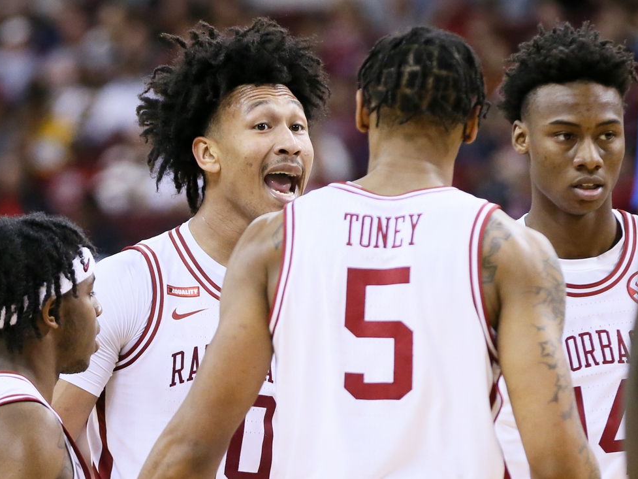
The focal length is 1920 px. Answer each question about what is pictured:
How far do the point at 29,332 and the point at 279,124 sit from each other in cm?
223

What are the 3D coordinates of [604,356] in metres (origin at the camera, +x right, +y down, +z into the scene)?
(1.12, 0.46, 7.57)

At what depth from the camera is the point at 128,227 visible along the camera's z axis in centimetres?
1848

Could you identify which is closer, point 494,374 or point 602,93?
point 494,374

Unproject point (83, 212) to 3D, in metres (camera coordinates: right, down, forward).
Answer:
(-2.37, -0.28, 19.33)

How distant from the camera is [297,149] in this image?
832cm

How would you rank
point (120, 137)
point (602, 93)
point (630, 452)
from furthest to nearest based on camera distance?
1. point (120, 137)
2. point (602, 93)
3. point (630, 452)

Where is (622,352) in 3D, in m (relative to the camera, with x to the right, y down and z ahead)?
(1.20, 0.45, 7.61)

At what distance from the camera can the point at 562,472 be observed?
187 inches

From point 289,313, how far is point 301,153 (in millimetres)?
3338

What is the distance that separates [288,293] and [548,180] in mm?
3234

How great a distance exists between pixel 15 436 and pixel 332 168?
1345 centimetres

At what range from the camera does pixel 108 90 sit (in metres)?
22.6

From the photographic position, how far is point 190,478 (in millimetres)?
5159

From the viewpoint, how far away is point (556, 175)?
26.5 feet

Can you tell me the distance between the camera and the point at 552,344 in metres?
4.83

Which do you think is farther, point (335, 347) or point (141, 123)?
point (141, 123)

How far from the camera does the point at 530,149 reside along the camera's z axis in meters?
8.37

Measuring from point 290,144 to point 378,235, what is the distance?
10.7 feet

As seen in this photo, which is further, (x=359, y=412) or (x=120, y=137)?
(x=120, y=137)

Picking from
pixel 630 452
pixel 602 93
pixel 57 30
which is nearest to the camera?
pixel 630 452

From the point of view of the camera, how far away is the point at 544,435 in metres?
4.74

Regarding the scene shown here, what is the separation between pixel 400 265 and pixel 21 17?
21.8 metres
